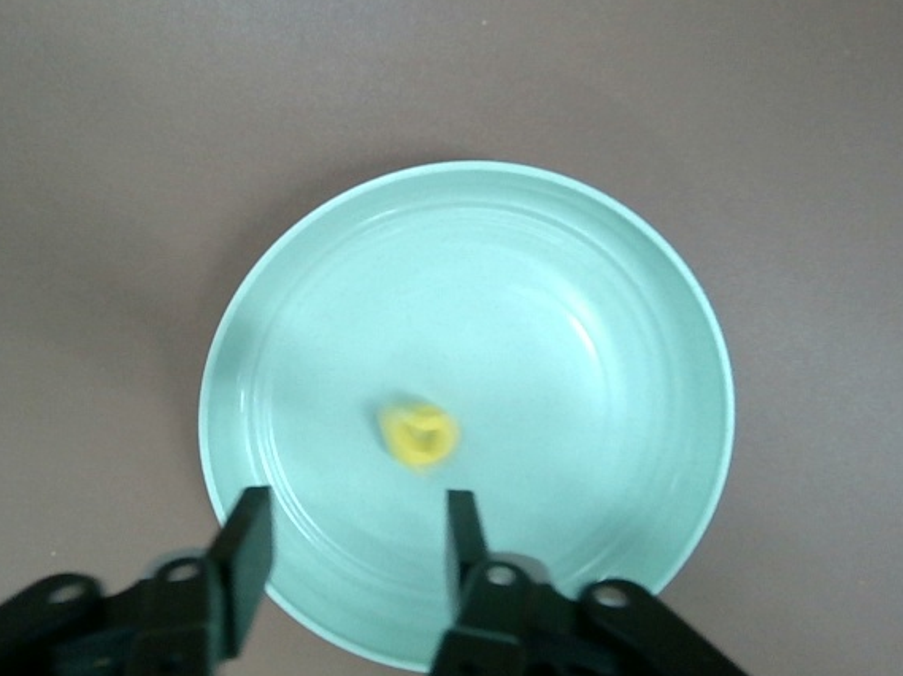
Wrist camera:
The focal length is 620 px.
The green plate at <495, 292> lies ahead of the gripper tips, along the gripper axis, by 8.3 cm.
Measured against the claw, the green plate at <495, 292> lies right.
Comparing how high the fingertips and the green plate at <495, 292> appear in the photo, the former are lower.
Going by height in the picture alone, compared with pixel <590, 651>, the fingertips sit higher.
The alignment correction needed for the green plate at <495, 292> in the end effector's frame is 4.8 cm right and 5.4 cm up.
